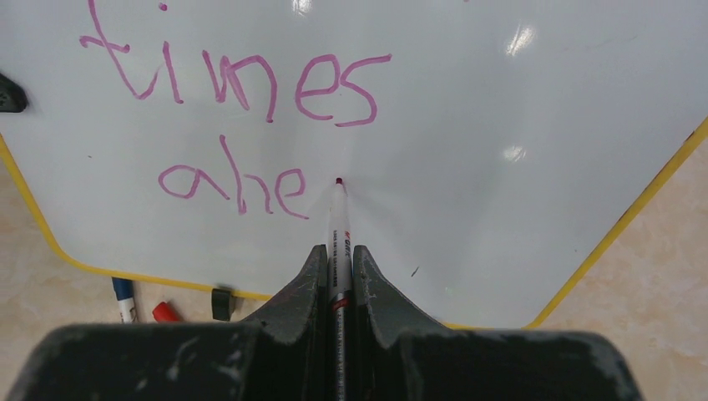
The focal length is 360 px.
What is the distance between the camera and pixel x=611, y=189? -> 189 millimeters
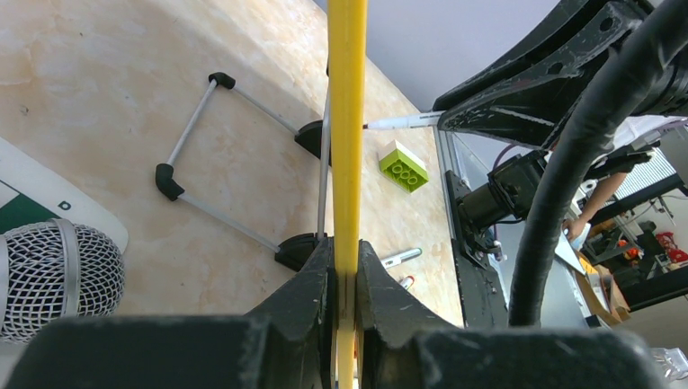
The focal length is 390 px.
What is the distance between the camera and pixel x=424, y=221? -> 524 millimeters
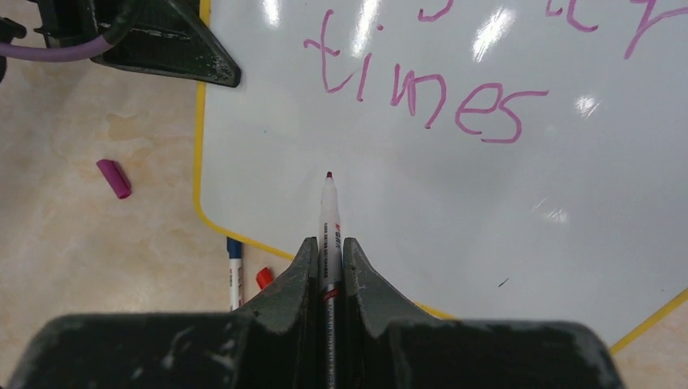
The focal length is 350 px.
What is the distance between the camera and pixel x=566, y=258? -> 235 millimeters
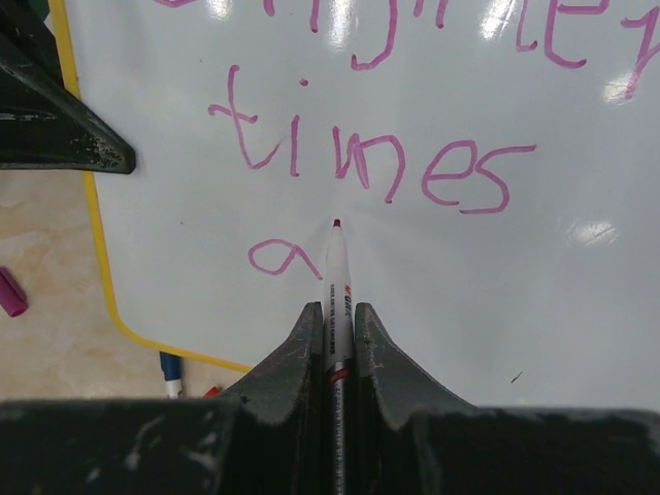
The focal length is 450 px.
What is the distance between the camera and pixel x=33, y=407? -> 35 millimeters
